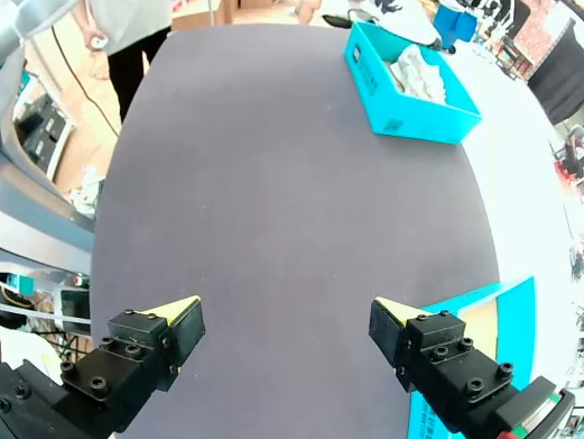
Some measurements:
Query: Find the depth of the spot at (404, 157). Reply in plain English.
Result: The depth is 0.513 metres.
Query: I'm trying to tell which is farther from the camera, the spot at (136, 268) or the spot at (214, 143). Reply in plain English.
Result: That's the spot at (214, 143).
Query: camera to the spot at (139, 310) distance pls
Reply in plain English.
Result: It's about 0.349 metres away.
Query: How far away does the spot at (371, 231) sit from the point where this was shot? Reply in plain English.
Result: The spot at (371, 231) sits about 0.444 metres away.
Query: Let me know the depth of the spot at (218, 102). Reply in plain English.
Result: Around 0.514 metres.
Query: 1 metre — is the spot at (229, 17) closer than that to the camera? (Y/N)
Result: N
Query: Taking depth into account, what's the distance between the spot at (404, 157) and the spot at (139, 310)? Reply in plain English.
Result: Roughly 0.660 metres in a straight line.
